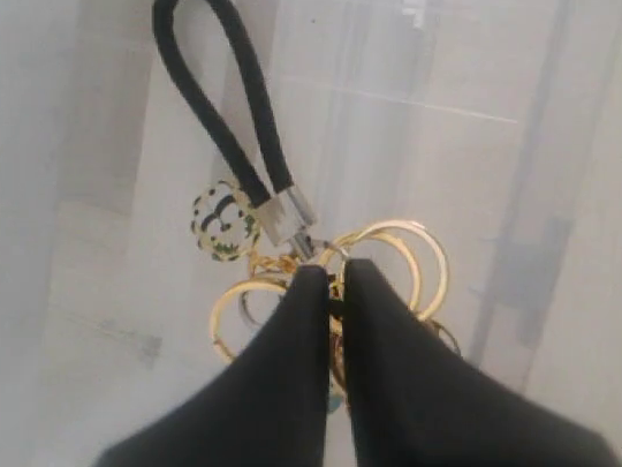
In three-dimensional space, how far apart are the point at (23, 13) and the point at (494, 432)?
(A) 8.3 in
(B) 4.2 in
(B)
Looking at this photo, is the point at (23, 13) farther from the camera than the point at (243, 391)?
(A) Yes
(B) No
(A)
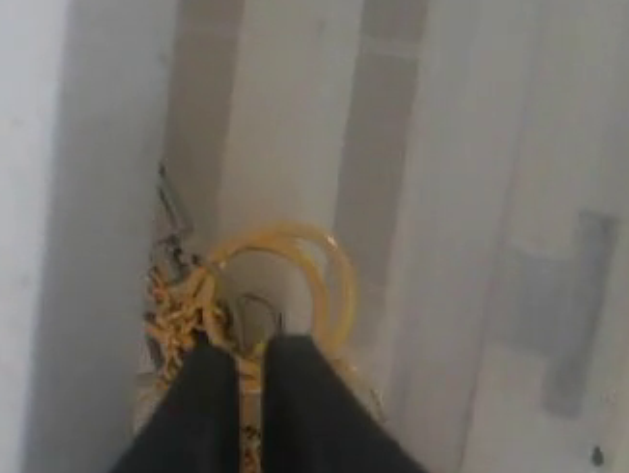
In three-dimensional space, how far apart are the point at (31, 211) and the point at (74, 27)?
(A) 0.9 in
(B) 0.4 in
(A)
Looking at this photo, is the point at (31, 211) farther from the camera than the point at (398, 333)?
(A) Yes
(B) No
(B)
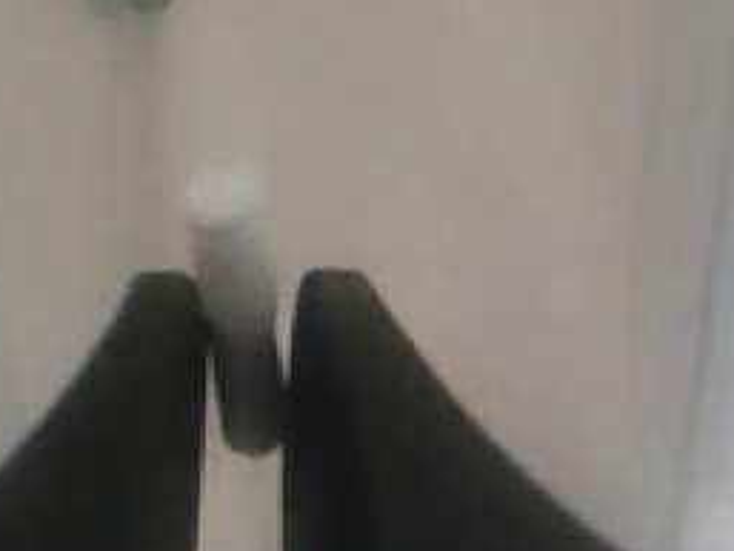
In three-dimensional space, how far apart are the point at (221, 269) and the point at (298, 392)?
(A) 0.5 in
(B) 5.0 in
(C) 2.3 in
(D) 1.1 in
(D)
